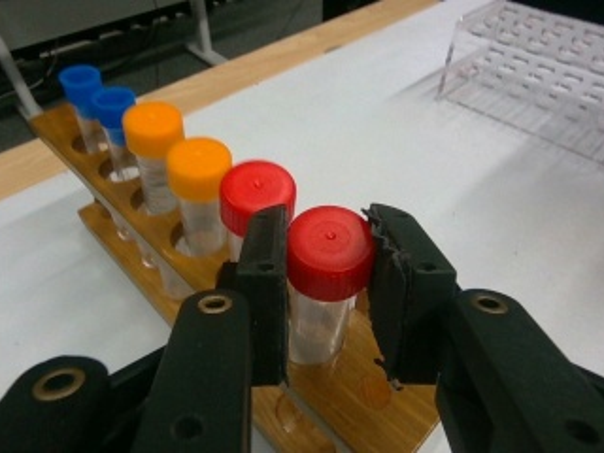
### Which is at a greater distance from the camera, the rack located at 361,397 or the spot at 12,206?
The spot at 12,206

### Please report the distance between the lens and the spot at 110,250.
Approx. 245 mm

### Distance, the spot at 261,114 to the rack located at 361,397?
Approx. 306 mm

### Tell me: the spot at 338,357 or the spot at 395,110, which is nearer the camera?
The spot at 338,357

### Judging from the image, how far is the spot at 395,110 from the spot at 110,250?
Approx. 276 mm

### camera to the spot at 261,114 distance pls
Approx. 378 mm

### Give me the depth of the spot at 227,34.
Approx. 2015 mm

